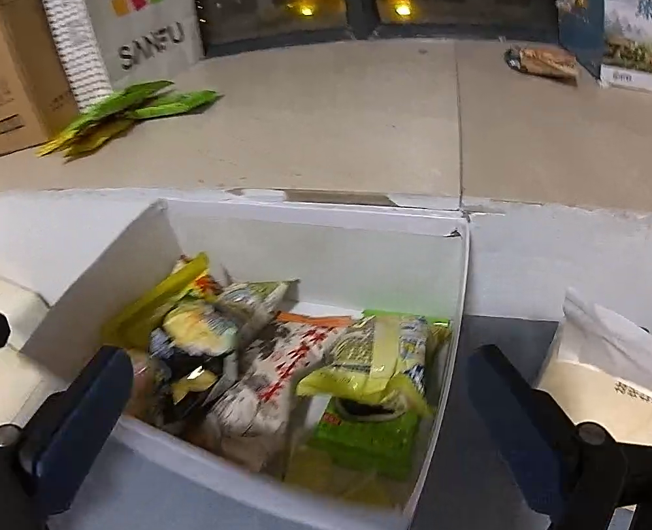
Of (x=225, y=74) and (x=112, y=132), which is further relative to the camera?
(x=225, y=74)

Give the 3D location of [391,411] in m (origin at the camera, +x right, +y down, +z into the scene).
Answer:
(0.049, 0.107, 0.277)

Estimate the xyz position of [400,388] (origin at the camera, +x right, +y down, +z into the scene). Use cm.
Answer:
(4.8, 7.8, 24.4)

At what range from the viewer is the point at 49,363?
25.2 centimetres

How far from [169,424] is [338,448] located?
0.123 m

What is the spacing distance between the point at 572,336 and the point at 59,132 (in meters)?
0.773

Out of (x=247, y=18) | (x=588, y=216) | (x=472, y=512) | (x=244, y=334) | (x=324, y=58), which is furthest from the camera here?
(x=247, y=18)

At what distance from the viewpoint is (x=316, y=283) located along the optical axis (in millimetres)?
359

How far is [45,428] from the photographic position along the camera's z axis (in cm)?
6.3

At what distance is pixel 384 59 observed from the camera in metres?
0.555

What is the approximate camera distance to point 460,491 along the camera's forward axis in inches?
9.39

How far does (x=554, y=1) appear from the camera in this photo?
0.524 metres

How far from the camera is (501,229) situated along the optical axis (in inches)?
10.92

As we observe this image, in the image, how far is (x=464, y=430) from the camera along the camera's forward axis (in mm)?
272

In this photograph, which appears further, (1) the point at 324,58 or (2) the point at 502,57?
(1) the point at 324,58

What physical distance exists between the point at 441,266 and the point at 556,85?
32.9cm

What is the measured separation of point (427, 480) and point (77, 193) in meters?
0.454
